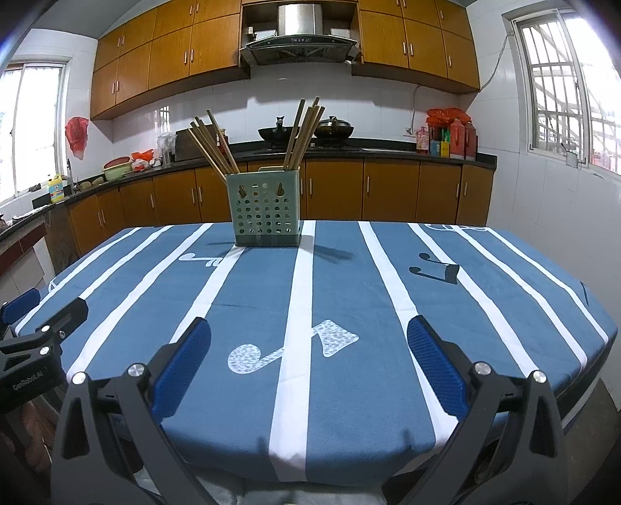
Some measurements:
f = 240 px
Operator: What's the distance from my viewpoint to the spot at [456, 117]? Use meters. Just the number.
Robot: 1.54
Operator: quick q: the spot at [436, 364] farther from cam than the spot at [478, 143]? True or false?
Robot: false
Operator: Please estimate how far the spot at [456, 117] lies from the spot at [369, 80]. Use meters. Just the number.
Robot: 0.84
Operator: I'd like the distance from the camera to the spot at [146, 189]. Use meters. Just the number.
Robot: 1.46
